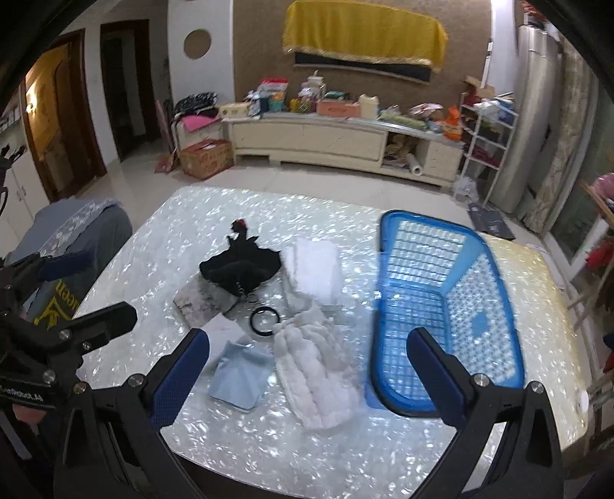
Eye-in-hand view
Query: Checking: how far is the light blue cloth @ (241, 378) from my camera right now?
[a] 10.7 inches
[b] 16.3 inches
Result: [a]
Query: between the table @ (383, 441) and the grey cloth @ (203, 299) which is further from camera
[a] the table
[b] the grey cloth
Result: [b]
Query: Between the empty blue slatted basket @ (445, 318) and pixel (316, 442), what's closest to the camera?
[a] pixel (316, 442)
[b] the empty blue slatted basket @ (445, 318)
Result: [a]
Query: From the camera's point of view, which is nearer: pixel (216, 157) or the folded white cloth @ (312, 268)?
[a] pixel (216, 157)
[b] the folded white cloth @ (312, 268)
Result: [b]
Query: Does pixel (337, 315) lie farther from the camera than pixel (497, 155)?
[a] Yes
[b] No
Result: [b]
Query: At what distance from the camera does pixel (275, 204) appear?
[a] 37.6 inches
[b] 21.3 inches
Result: [b]
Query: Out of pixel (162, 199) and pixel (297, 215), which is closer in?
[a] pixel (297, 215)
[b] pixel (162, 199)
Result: [a]
